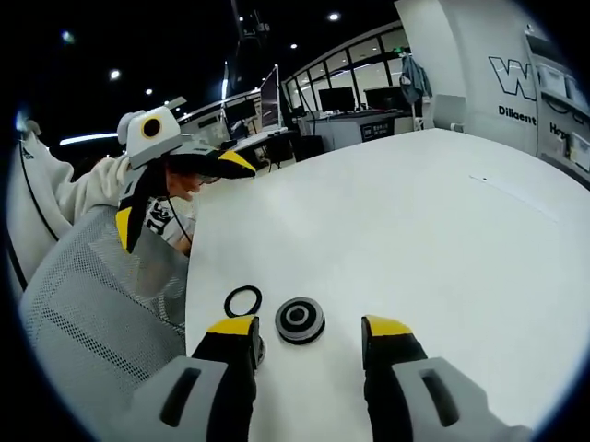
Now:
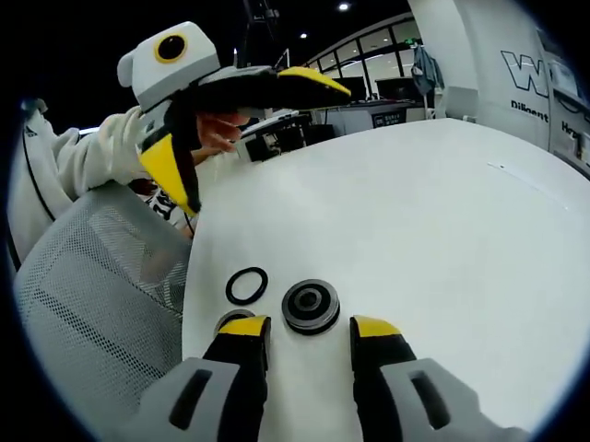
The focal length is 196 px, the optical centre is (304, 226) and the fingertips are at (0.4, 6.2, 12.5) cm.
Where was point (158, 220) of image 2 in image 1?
[151, 237]
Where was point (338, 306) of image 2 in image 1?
[323, 320]
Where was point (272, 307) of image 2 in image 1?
[266, 321]
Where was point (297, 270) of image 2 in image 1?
[287, 287]
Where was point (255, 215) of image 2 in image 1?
[248, 234]
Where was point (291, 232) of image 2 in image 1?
[282, 251]
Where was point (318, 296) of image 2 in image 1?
[306, 312]
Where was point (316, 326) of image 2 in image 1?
[305, 337]
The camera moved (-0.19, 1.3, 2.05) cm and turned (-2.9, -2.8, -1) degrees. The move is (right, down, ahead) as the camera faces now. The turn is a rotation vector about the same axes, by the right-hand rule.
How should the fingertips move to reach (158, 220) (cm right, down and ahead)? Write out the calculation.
In image 1: (151, 237)
Lens distortion: too large to triangulate
Depth by eye ≈ 24.0 cm
Right of the camera ≈ -22.6 cm
Down from the camera ≈ -1.0 cm
From the fingertips = (right, down, depth) − fingertips = (-22.6, -1.0, 24.0) − (0.4, 6.2, 12.5) = (-23.0, -7.2, 11.5) cm
Between the fingers? no
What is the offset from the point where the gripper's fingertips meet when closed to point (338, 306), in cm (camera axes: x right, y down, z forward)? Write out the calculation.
In image 1: (323, 320)
Lens distortion: small
With the camera's turn undone = (323, 320) rotated by (2.9, 2.8, 1) degrees = (331, 309)
Parallax in x = 331 − 338 = -7 px, too small to triangulate
Depth by eye ≈ 13.2 cm
Right of the camera ≈ 2.4 cm
Down from the camera ≈ 5.7 cm
From the fingertips = (right, down, depth) − fingertips = (2.4, 5.7, 13.2) − (0.4, 6.2, 12.5) = (2.0, -0.5, 0.7) cm
Between the fingers? maybe
